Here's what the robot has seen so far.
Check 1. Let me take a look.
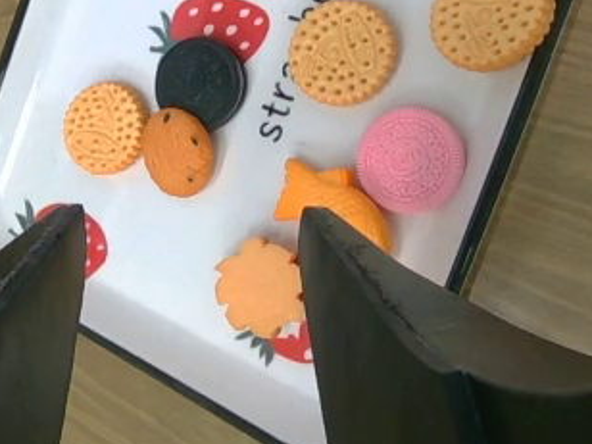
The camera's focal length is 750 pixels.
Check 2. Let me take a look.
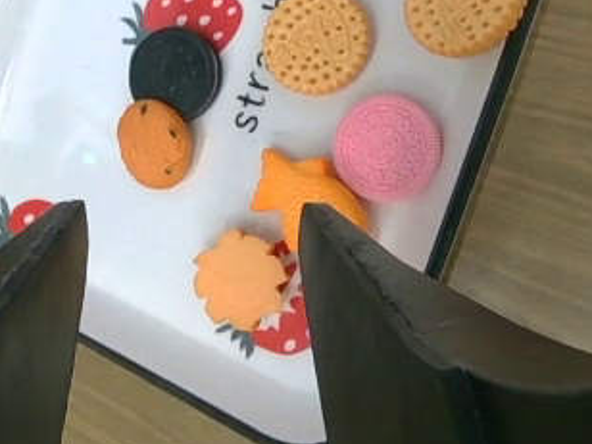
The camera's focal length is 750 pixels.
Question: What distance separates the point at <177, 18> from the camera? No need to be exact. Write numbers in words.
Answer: thirty-five centimetres

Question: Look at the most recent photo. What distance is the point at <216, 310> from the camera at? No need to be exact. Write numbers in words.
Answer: thirty-three centimetres

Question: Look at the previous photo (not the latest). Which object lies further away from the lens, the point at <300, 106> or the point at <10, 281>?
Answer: the point at <300, 106>

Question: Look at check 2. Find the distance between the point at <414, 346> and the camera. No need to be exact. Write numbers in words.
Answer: eight centimetres

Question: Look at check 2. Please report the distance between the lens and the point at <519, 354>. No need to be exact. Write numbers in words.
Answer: eight centimetres

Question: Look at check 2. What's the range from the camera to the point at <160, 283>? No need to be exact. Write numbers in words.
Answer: thirty-six centimetres

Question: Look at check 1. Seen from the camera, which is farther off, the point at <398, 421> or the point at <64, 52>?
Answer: the point at <64, 52>

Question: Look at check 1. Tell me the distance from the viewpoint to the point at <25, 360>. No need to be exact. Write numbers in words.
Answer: ten centimetres

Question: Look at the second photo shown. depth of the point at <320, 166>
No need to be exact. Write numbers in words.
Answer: thirty-two centimetres

